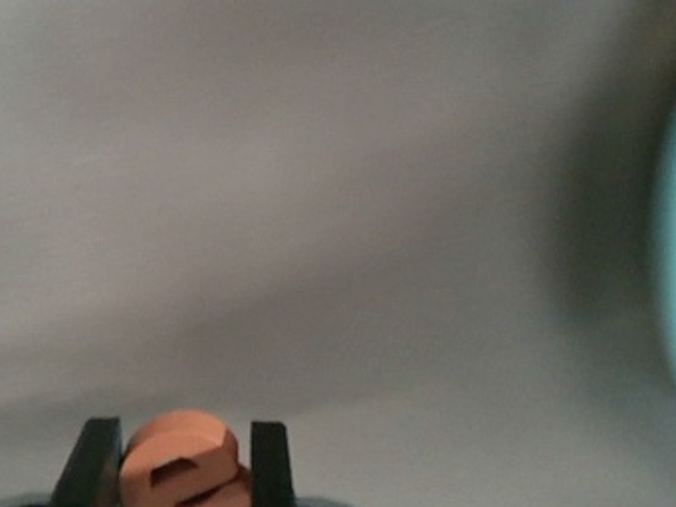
Prompt: Can you tell how far the spot at pixel <10, 220> is from the camera?
Response: I'd estimate 17.1 cm.

Prompt: Please verify whether the lens is less than 10 cm from the spot at pixel <498, 201>. Answer yes or no.
Response: No.

Prompt: I'd like to know which is nearer the camera: the spot at pixel <84, 365> or the spot at pixel <562, 359>.
Response: That would be the spot at pixel <84, 365>.

Prompt: How far into the scene is the spot at pixel <659, 34>, counting from the camera?
Response: Close to 19.0 cm.

Prompt: If you measured straight from the spot at pixel <84, 365> to the spot at pixel <659, 34> with a ruler, what would you get?
Response: Roughly 16.1 cm.

Prompt: Let me know the depth of the spot at pixel <433, 50>.
Response: Estimated at 17.9 cm.

Prompt: I want to know how far the spot at pixel <508, 214> is from the camera.
Response: I'd say 19.9 cm.

Prompt: Find the real distance, not the image one, between the spot at pixel <10, 220> and the spot at pixel <508, 214>.
Response: Roughly 12.1 cm in a straight line.

